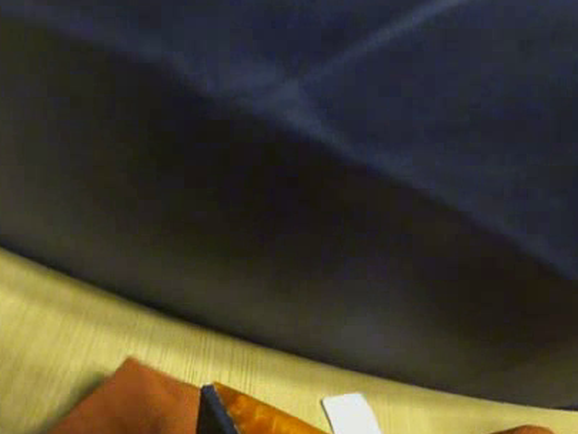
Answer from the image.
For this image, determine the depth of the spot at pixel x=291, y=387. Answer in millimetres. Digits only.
344
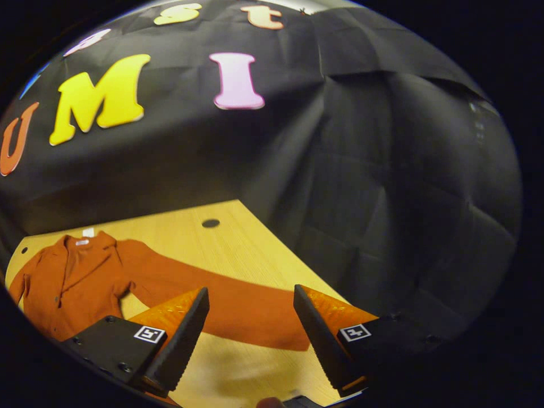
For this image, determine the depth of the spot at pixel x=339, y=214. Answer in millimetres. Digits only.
688
